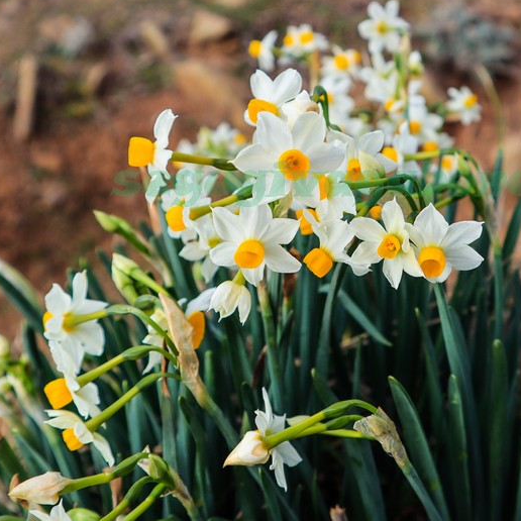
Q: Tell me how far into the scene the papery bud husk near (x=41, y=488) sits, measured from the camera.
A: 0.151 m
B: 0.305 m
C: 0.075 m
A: B: 0.305 m
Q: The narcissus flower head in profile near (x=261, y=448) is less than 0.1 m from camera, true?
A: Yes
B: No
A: B: No
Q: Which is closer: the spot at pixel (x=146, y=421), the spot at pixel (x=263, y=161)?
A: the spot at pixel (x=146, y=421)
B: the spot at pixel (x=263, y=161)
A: B: the spot at pixel (x=263, y=161)
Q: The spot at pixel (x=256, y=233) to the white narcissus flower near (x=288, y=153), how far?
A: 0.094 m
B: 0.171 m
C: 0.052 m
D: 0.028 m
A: D: 0.028 m
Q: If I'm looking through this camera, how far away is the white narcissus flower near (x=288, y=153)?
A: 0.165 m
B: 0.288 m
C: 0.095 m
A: B: 0.288 m
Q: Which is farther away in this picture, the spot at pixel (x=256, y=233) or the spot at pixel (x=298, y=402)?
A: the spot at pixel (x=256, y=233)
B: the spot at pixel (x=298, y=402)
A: B: the spot at pixel (x=298, y=402)
